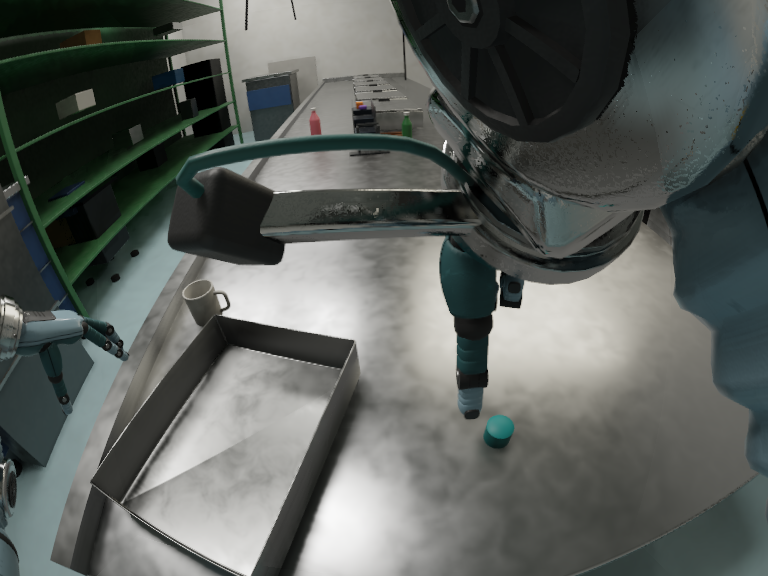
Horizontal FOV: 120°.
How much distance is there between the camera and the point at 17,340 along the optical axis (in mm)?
220

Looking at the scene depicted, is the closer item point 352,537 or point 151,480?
point 352,537

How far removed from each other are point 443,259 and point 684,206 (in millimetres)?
122

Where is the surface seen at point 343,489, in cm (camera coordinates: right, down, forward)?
(-6.9, 34.5, 55.9)

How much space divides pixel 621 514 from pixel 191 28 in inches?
386.74

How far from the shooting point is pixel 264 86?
6094mm

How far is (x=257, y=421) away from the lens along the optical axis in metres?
0.671

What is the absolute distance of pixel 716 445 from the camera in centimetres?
50.0

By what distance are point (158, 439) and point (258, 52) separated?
8.700 m

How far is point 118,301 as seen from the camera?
8.652ft

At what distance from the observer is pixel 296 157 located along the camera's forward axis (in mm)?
2140

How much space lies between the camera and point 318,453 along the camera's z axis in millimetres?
566

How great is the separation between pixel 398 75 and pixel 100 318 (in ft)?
24.248

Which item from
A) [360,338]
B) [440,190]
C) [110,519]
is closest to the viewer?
[440,190]

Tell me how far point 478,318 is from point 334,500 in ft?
1.747

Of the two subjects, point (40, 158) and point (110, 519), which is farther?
point (40, 158)

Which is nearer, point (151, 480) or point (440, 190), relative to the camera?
point (440, 190)

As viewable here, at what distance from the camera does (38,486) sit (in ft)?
4.004

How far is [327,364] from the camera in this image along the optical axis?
30.93 inches

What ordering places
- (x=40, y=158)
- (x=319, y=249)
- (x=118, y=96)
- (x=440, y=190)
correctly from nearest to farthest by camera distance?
(x=440, y=190)
(x=319, y=249)
(x=40, y=158)
(x=118, y=96)

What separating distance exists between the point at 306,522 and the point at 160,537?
28.0 cm

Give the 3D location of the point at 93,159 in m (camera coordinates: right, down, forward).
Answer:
(-3.867, -1.711, 3.576)

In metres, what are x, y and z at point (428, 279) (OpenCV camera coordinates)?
(0.126, -0.024, 1.032)
